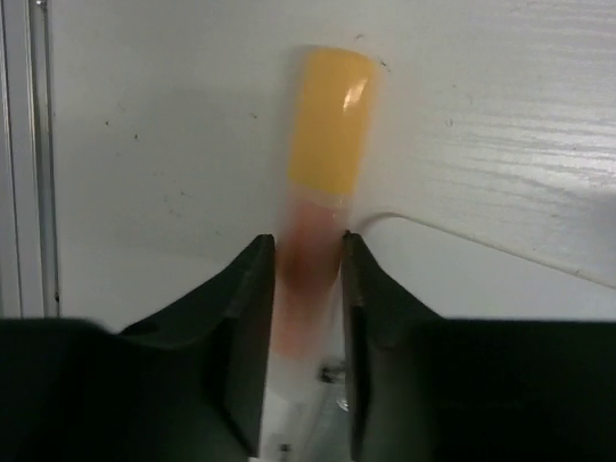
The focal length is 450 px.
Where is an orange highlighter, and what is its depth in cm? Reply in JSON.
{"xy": [336, 97], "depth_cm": 13.6}
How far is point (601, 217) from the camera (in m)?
0.139
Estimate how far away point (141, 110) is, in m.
0.152
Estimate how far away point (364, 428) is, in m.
0.067
